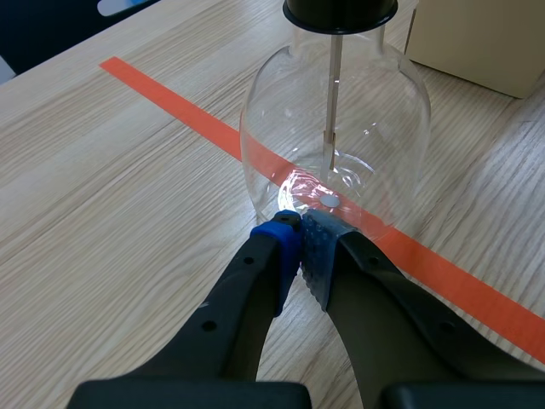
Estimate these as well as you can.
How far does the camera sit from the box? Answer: Approximately 217 millimetres
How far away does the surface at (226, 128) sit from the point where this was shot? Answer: Approximately 243 millimetres
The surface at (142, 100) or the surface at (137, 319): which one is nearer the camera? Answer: The surface at (137, 319)
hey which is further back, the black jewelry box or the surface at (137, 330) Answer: No black jewelry box in this image
